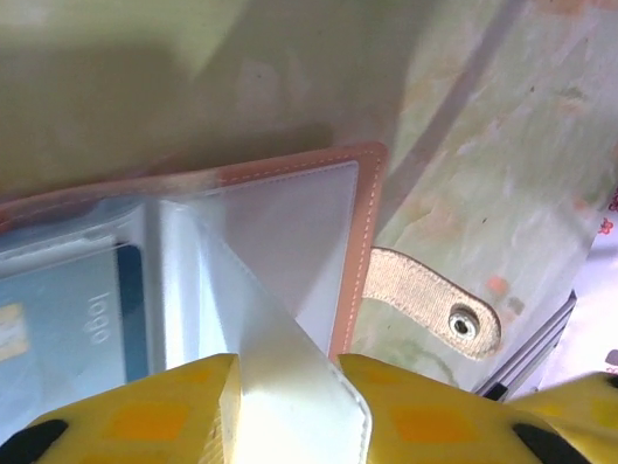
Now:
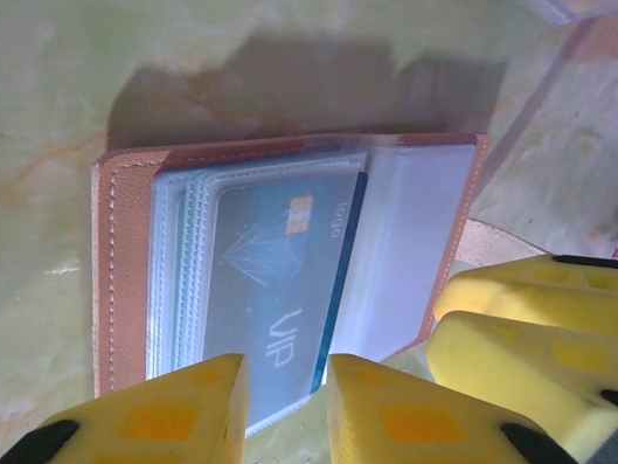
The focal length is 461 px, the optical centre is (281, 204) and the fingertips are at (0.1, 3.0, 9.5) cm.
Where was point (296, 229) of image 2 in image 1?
[0, 356]
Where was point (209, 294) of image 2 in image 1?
out of view
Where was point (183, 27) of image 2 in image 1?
out of view
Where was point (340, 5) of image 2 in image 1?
out of view
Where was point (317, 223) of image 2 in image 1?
[50, 336]
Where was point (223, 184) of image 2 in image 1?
out of view
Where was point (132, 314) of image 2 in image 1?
out of view
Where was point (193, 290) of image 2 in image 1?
out of view
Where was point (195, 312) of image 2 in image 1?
out of view
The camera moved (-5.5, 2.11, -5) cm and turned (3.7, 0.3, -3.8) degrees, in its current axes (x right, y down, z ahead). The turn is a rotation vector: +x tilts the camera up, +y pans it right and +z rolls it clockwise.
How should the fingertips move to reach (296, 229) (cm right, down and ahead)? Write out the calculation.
Match in image 1: (0, 356)
Lens distortion: small
With the camera's turn undone = (0, 356) rotated by (-3.7, -0.3, 3.8) degrees = (-20, 371)
Shift in x = -20 - 296 = -316 px
Pixels from centre = -20 - 281 = -301 px
Depth = (focal length * move right - pixels from centre * move ahead) / shift = (461 * (-5.5) - (-301) * (-5)) / (-316) = (-2535.5 - 1505) / (-316) = -4040.5 / (-316) = 12.8 cm
Right of the camera = (x - centre x) * depth / focal length = (296 - 281) * 12.8 / 461 = 0.4 cm
Down from the camera = (y - centre y) * depth / focal length = (229 - 204) * 12.8 / 461 = 0.7 cm
From the fingertips = (right, down, depth) - fingertips = (0.4, 0.7, 12.8) - (0.1, 3.0, 9.5) = (0.3, -2.3, 3.3) cm
If I closed now, would that point be between the fingertips? no
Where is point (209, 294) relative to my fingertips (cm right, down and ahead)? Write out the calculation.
Match in image 1: out of view, so can't triangulate
Depth: about 11.5 cm
Right of the camera = (x - centre x) * depth / focal length = (209 - 281) * 11.5 / 461 = -1.8 cm
Down from the camera = (y - centre y) * depth / focal length = (294 - 204) * 11.5 / 461 = 2.2 cm
From the fingertips = (right, down, depth) - fingertips = (-1.8, 2.2, 11.5) - (0.1, 3.0, 9.5) = (-1.9, -0.8, 2.0) cm
If I closed now, would that point be between the fingertips? no
